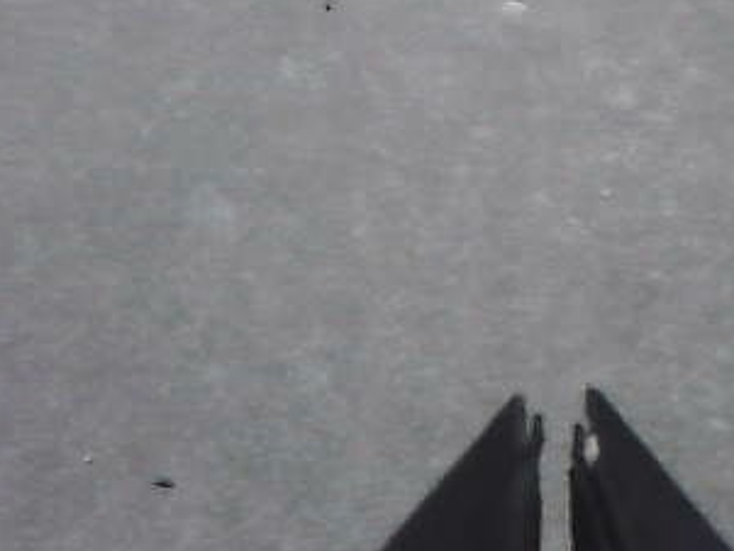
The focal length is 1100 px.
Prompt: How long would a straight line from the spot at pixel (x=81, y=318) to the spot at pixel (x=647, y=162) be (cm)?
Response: 18.9 centimeters

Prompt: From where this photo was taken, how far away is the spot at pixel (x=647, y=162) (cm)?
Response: 37.6 centimeters

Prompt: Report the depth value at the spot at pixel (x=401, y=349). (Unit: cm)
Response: 30.1 centimeters

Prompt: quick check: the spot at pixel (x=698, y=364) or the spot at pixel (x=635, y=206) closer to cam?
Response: the spot at pixel (x=698, y=364)

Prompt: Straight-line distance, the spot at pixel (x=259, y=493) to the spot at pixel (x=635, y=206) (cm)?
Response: 16.0 centimeters

